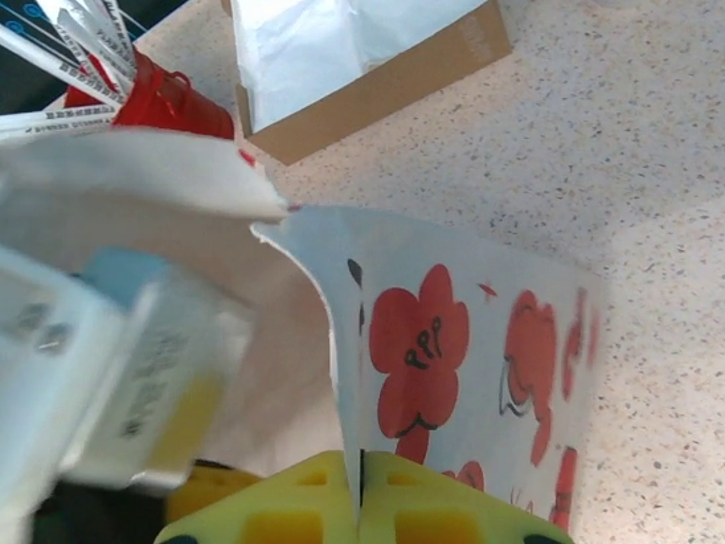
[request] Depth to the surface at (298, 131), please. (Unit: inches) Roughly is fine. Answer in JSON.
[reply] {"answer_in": 16}
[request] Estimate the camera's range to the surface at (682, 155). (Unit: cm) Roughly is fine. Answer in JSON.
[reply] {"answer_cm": 31}
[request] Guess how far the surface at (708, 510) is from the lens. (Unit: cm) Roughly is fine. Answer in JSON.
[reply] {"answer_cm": 27}
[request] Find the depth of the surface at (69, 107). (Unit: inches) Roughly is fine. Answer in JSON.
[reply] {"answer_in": 18}
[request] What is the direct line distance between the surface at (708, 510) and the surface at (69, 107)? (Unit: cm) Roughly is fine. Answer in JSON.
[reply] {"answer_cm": 54}
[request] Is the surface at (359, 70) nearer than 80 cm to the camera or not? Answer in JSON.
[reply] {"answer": true}
